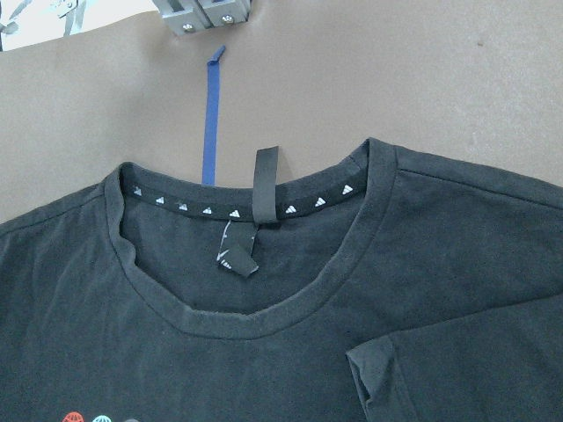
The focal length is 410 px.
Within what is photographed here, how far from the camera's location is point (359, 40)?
285 mm

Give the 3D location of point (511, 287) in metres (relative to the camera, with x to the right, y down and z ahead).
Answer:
(0.123, 0.041, 0.217)

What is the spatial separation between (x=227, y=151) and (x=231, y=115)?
28 mm

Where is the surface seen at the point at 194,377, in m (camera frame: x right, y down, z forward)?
(-0.055, 0.105, 0.253)

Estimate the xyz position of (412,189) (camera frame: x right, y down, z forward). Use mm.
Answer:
(77, -12, 241)

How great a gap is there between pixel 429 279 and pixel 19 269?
0.962 feet

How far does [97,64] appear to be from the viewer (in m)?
0.35

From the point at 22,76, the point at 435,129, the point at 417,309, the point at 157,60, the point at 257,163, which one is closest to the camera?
the point at 417,309

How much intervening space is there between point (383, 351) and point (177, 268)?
5.57 inches

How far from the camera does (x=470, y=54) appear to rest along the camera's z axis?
261mm

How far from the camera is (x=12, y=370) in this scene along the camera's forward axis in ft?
0.95

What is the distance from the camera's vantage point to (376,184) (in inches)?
9.58

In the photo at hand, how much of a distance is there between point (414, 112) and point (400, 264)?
0.323ft

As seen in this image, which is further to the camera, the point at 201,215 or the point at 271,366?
the point at 201,215

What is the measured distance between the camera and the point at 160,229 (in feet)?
0.93

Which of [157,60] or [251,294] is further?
[157,60]

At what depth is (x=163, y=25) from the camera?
0.34 meters

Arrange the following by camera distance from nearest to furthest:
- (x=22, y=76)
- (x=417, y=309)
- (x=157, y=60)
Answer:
(x=417, y=309) → (x=157, y=60) → (x=22, y=76)

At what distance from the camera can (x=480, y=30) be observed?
263 millimetres

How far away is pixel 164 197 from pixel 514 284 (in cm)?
22.7

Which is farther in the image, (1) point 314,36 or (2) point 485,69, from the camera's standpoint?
(1) point 314,36

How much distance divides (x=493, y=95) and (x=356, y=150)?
3.53 inches

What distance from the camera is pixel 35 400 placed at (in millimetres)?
280
